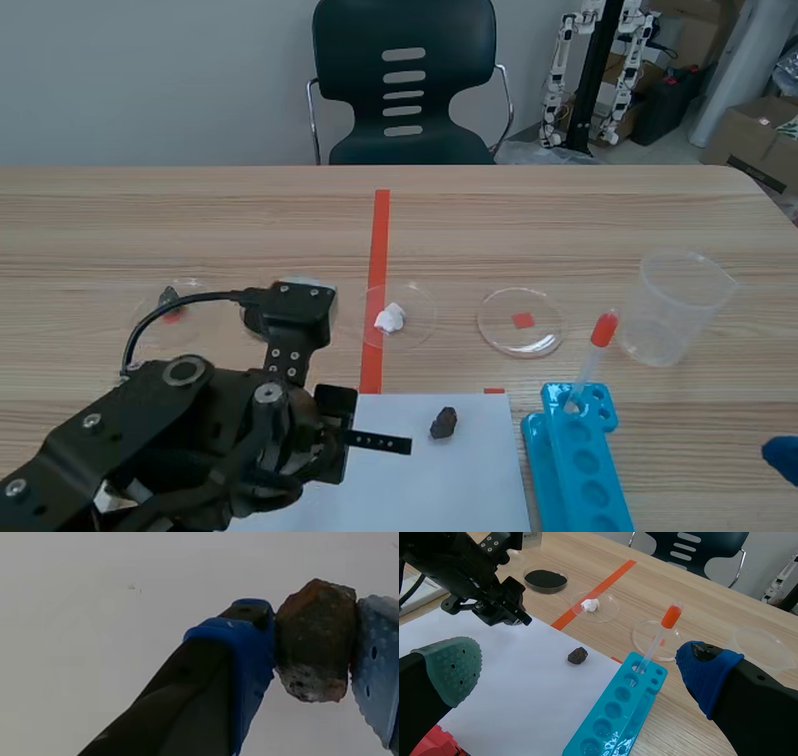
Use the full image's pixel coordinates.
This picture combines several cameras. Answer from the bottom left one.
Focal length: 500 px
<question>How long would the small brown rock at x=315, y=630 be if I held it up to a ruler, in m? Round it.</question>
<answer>0.04 metres</answer>
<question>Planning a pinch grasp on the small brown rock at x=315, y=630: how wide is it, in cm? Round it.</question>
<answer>2 centimetres</answer>
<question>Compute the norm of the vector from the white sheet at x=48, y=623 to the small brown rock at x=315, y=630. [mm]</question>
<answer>76 millimetres</answer>
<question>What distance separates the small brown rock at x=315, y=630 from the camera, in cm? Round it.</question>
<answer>14 centimetres</answer>
